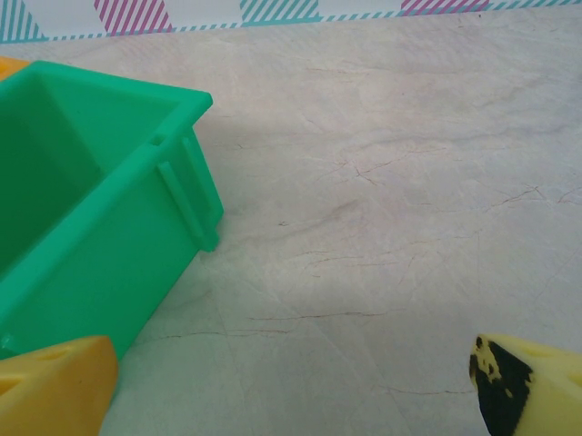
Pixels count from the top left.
Is the point at (316, 241) more distant from the camera than 20 inches?
no
Is the point at (349, 142) more distant from the camera than 6 inches?
yes
Is the point at (132, 181) more distant from the camera than 2.8 inches?
yes
Is the point at (51, 208) more distant from the camera than 5 inches?
yes
Is the point at (85, 46) more distant from the camera than 10 inches?
yes
Is the point at (563, 213) more distant from the camera than 10 inches?
no
The point at (328, 229) — depth? No need to be exact.
about 8 inches
Checking: how far is the point at (51, 208) from the point at (563, 213)? No need to be exact.
about 12 inches
